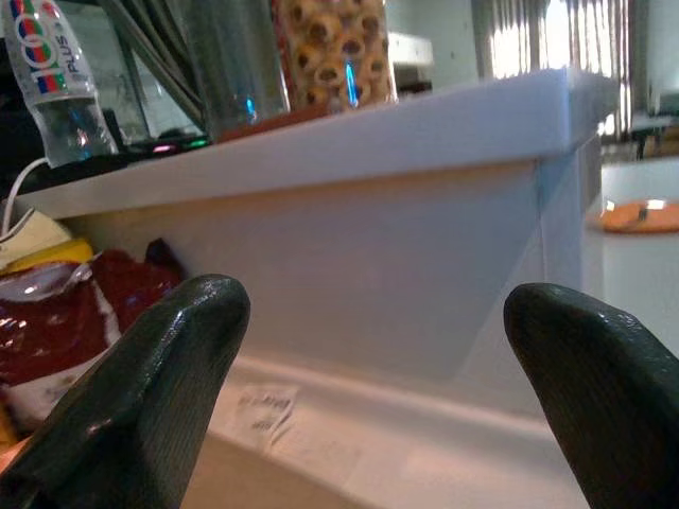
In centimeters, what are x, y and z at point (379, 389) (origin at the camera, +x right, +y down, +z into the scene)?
(2.7, 9.7, 30.8)

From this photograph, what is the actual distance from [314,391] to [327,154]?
20.4 centimetres

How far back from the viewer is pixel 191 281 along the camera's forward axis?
0.287 ft

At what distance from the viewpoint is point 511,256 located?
0.714 feet

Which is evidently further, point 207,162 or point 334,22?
point 334,22

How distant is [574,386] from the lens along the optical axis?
7.7 centimetres

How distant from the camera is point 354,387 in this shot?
1.053 feet

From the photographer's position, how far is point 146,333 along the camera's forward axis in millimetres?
70

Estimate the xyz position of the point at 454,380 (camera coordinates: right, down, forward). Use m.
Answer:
(0.070, 0.078, 0.267)

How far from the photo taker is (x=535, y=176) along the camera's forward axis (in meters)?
0.199

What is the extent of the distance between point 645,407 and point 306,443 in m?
0.316

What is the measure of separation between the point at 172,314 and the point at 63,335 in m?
0.339

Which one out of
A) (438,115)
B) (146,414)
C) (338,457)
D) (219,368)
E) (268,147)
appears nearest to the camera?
(146,414)

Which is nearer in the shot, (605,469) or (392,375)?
(605,469)

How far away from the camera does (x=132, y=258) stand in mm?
452

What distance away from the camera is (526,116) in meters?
0.169

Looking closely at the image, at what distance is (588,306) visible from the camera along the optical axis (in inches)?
3.06

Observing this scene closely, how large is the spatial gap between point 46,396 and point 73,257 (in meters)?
0.188

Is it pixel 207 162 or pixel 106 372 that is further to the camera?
pixel 207 162

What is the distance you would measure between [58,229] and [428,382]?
444 millimetres

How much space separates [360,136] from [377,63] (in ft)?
0.707

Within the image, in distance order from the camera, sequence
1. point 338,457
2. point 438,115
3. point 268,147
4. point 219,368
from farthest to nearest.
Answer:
1. point 338,457
2. point 268,147
3. point 438,115
4. point 219,368

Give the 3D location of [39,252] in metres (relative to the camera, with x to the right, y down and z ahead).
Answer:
(-0.326, -0.002, 0.465)
